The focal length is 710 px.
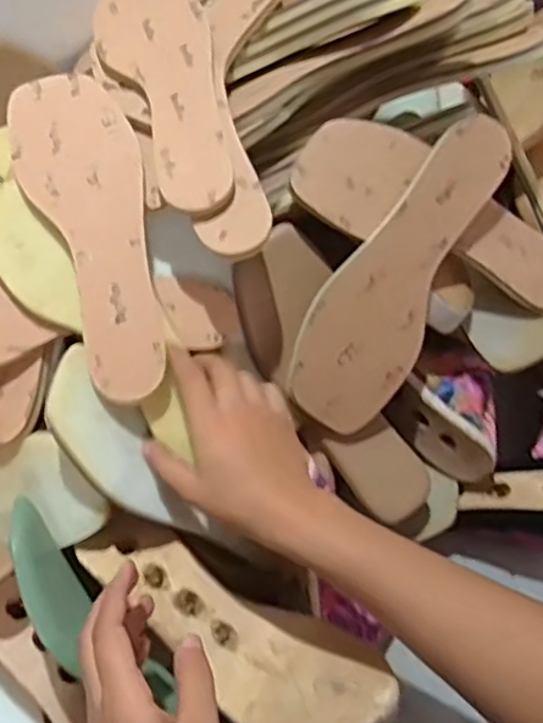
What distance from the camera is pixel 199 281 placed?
0.525 metres

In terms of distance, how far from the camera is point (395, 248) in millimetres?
501

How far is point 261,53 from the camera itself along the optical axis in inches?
20.82

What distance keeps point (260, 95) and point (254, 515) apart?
0.301m

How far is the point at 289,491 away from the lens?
1.422 feet

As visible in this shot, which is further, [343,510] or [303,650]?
[303,650]

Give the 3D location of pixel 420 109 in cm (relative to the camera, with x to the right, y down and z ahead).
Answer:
(13.4, -23.0, 64.0)

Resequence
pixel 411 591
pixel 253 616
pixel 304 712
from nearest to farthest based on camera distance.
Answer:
pixel 411 591
pixel 304 712
pixel 253 616

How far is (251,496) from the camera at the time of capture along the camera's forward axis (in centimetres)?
43.0

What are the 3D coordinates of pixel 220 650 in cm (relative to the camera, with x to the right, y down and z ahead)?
(-3.5, 19.3, 48.0)

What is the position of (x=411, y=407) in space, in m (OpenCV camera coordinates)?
(0.114, 0.037, 0.589)

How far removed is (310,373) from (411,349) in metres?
0.077

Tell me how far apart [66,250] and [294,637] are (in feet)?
0.999

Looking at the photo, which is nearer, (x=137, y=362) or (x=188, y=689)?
(x=188, y=689)

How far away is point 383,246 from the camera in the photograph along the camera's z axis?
500mm

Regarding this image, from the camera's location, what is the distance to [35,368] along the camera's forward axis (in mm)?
494

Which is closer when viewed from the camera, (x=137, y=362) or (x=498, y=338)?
(x=137, y=362)

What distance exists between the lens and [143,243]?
1.547 feet

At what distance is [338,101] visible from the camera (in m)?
0.550

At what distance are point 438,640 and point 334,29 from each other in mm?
406

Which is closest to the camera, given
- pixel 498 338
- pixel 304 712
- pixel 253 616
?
pixel 304 712

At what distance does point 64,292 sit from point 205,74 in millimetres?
181

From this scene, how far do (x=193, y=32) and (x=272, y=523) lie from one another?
34.9 centimetres
